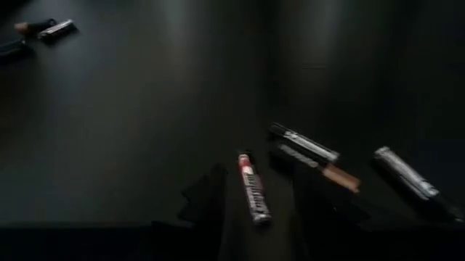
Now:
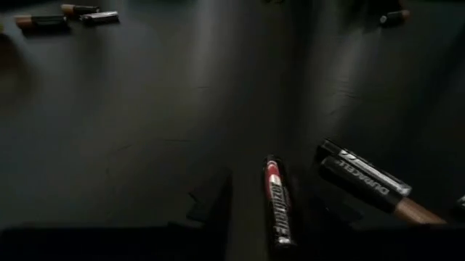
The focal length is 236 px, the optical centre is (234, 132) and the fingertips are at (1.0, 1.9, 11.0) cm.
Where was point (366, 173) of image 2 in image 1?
[303, 149]
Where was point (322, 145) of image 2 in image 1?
[271, 129]
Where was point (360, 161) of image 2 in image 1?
[301, 138]
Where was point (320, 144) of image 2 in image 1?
[269, 129]
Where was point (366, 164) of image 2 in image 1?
[305, 140]
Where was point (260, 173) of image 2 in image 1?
[235, 165]
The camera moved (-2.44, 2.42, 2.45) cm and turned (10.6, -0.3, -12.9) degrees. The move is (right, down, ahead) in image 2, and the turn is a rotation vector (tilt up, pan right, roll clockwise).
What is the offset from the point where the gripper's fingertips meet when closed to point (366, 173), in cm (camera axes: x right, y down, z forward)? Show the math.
Match in image 1: (303, 149)
Lens distortion: small
With the camera's turn undone = (303, 149) rotated by (-10.6, 0.3, 12.9) degrees = (296, 210)
Disparity in x = 296 - 366 = -70 px
Pixels from centre = 296 - 234 = 62 px
Depth = (focal length * move right - pixels from centre * move ahead) / disparity = (236 * (-2.44) - 62 * 2.45) / (-70) = (-575.84 - 151.9) / (-70) = -727.74 / (-70) = 10.4 cm
Right of the camera = (x - centre x) * depth / focal length = (366 - 234) * 10.4 / 236 = 5.8 cm
Down from the camera = (y - centre y) * depth / focal length = (173 - 132) * 10.4 / 236 = 1.8 cm
Offset = (right, down, depth) - fingertips = (5.8, 1.8, 10.4) - (1.0, 1.9, 11.0) = (4.8, -0.1, -0.6) cm
Between the fingers? maybe
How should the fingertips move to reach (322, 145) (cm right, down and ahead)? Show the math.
Match in image 1: (271, 129)
Lens distortion: small
With the camera's turn undone = (271, 129) rotated by (-10.6, 0.3, 12.9) degrees = (268, 181)
Disparity in x = 268 - 322 = -54 px
Pixels from centre = 268 - 234 = 34 px
Depth = (focal length * move right - pixels from centre * move ahead) / disparity = (236 * (-2.44) - 34 * 2.45) / (-54) = (-575.84 - 83.3) / (-54) = -659.14 / (-54) = 12.2 cm
Right of the camera = (x - centre x) * depth / focal length = (322 - 234) * 12.2 / 236 = 4.5 cm
Down from the camera = (y - centre y) * depth / focal length = (145 - 132) * 12.2 / 236 = 0.7 cm
Offset = (right, down, depth) - fingertips = (4.5, 0.7, 12.2) - (1.0, 1.9, 11.0) = (3.5, -1.2, 1.2) cm
Between the fingers? no
